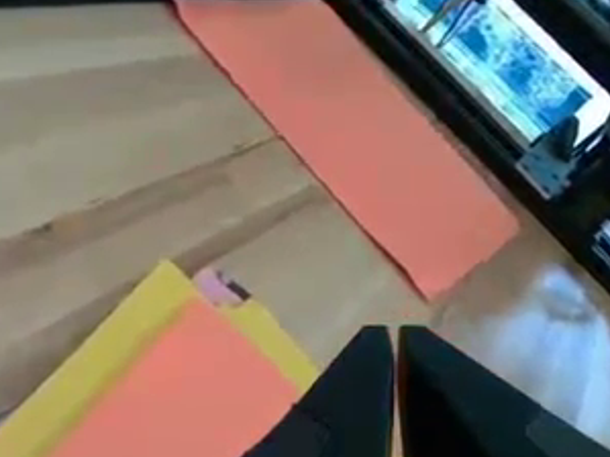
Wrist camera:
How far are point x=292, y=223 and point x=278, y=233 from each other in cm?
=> 2.1cm.
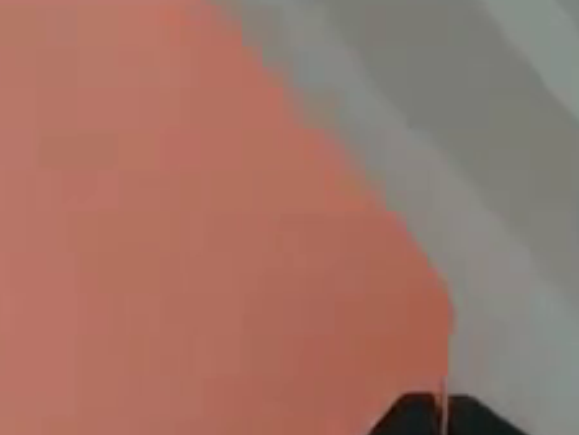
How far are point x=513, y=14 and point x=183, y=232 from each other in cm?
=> 10.1cm.
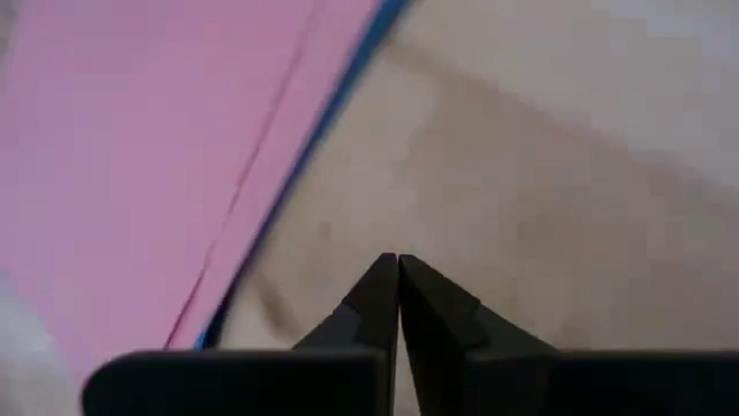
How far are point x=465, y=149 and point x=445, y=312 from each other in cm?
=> 7.5cm.
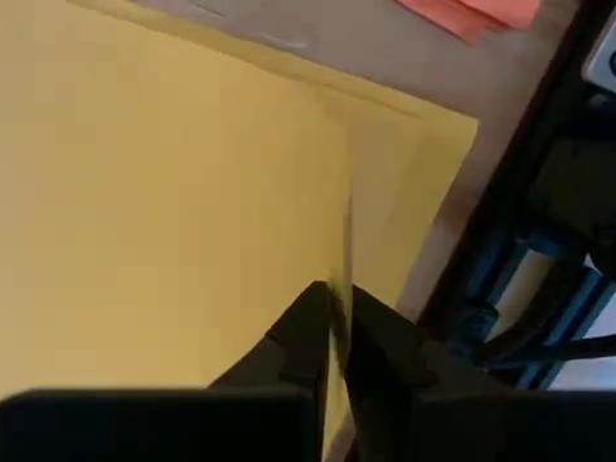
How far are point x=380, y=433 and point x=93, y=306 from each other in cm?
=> 14.8cm.
